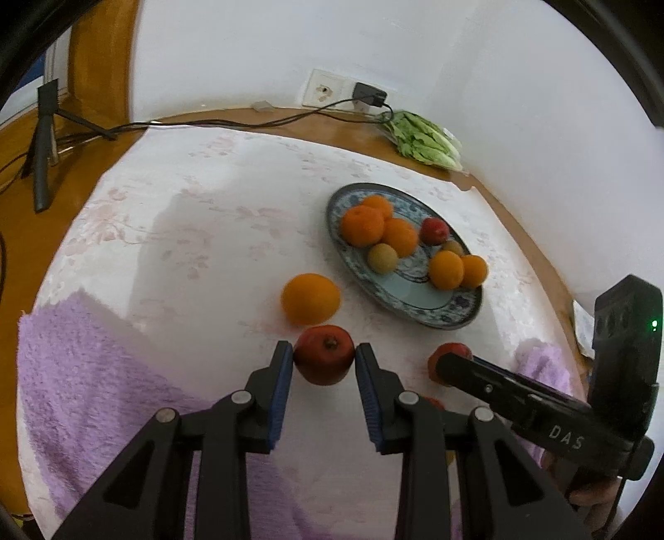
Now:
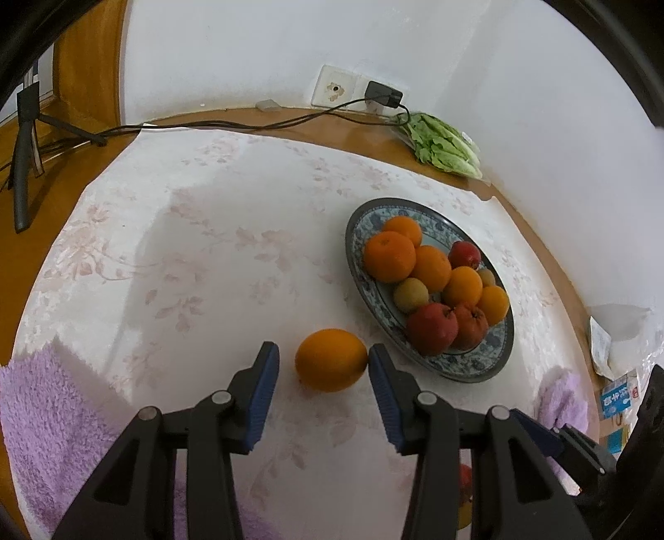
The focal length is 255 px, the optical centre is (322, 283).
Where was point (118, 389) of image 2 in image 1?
[135, 325]
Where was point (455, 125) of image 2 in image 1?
[437, 122]
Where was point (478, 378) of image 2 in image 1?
[446, 327]
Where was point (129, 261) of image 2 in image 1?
[147, 229]
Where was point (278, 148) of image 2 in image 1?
[271, 143]
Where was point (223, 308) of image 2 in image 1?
[226, 263]
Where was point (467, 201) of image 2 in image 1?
[445, 190]
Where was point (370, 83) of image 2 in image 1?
[357, 85]
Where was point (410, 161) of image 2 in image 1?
[392, 155]
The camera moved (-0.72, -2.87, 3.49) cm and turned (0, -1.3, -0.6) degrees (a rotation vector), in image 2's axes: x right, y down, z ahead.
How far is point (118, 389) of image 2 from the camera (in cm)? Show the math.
Match in image 1: (135, 325)
Lens distortion: too large to triangulate
Depth by eye ≈ 8.9 cm
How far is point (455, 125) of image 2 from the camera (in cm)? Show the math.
Match in image 1: (437, 122)
Lens distortion: too large to triangulate
Depth by eye ≈ 54.1 cm
